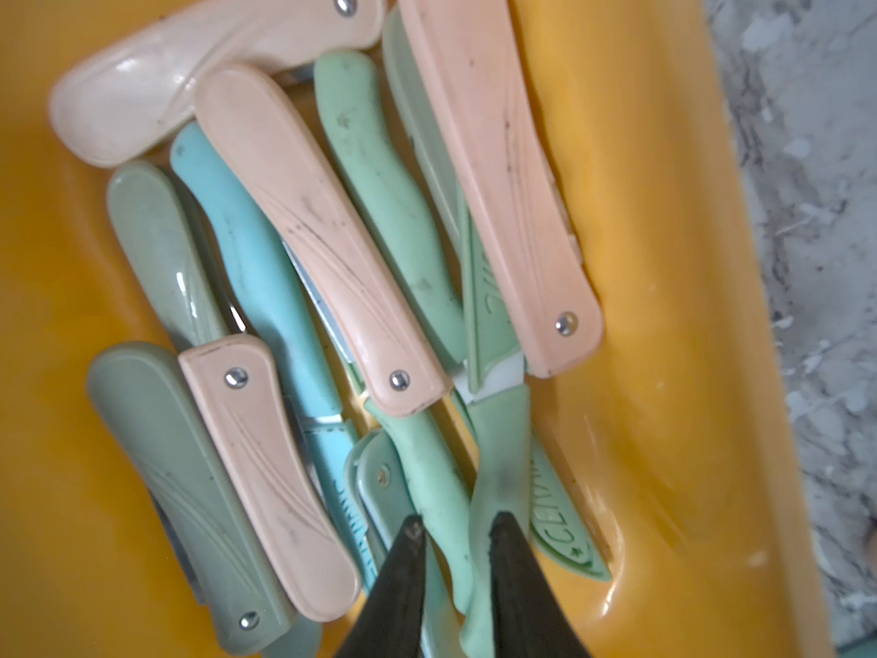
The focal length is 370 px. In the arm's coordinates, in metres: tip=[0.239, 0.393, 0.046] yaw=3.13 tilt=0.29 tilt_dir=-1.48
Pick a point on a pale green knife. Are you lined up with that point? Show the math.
Pale green knife: pixel (436, 472)
Where the gripper would land: (452, 497)
Gap right in the image ≈ -0.005 m
Gap up in the image ≈ 0.007 m
Image right, in the arm's axes = (cos(yaw), sin(yaw)) = (cos(3.13), sin(3.13)) = (-1.000, 0.012)
Image up, in the arm's axes = (-sin(yaw), cos(yaw)) = (-0.012, -1.000)
Move = gap right × image right + gap up × image up = -0.005 × (-1.000, 0.012) + 0.007 × (-0.012, -1.000) = (0.005, -0.007) m
Goal = tip + move = (0.239, 0.393) + (0.005, -0.007) = (0.244, 0.386) m
Distance to move = √(0.005² + (-0.007)²) = 0.009 m
Lined up (within 0.02 m)? 0.009 < 0.02, so yes
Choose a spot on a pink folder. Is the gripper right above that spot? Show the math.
Pink folder: pixel (319, 238)
Where the gripper would land: (452, 497)
Gap right in the image ≈ -0.036 m
Gap up in the image ≈ 0.071 m
Image right, in the arm's axes = (cos(yaw), sin(yaw)) = (cos(3.13), sin(3.13)) = (-1.000, 0.012)
Image up, in the arm's axes = (-sin(yaw), cos(yaw)) = (-0.012, -1.000)
Move = gap right × image right + gap up × image up = -0.036 × (-1.000, 0.012) + 0.071 × (-0.012, -1.000) = (0.035, -0.071) m
Goal = tip + move = (0.239, 0.393) + (0.035, -0.071) = (0.274, 0.322) m
Distance to move = √(0.035² + (-0.071)²) = 0.079 m
Lined up (within 0.02 m)? 0.079 ≥ 0.02, so no
